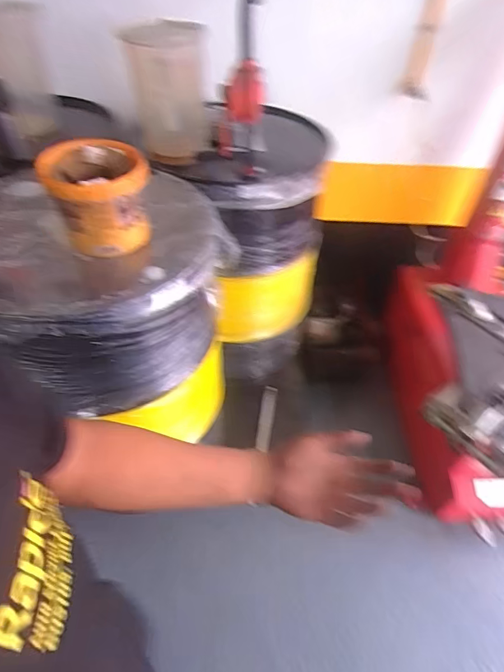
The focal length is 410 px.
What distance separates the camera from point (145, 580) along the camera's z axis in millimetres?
1312

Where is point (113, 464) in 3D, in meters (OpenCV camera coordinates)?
(-0.157, 0.146, 0.466)

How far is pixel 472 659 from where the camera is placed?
1.247 m

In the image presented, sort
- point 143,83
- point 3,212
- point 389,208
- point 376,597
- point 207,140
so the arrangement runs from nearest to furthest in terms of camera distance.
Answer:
1. point 3,212
2. point 143,83
3. point 207,140
4. point 376,597
5. point 389,208

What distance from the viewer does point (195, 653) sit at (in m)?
1.212

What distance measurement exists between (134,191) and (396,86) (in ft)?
3.845

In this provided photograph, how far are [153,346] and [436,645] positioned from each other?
130.4 cm

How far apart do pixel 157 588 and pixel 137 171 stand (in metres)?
1.245

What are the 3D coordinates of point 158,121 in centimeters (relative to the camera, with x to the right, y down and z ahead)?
(-25.6, -59.1, 116.0)

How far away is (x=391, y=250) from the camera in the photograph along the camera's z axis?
5.957ft

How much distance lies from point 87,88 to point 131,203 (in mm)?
814

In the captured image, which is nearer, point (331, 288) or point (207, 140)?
point (207, 140)

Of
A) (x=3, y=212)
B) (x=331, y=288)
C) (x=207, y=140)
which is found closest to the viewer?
(x=3, y=212)

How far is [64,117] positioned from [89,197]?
0.896 metres

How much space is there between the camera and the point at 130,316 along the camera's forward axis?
2.486 feet

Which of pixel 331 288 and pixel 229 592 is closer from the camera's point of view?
pixel 229 592

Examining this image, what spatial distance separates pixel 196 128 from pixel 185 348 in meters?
0.634

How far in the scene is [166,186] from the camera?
1.020 meters

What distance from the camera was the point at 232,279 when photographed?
4.194 feet

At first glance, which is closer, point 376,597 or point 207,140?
point 207,140

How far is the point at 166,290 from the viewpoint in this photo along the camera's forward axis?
772 mm

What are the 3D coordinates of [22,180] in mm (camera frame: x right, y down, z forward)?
(-556, -376, 1020)

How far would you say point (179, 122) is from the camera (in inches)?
44.23
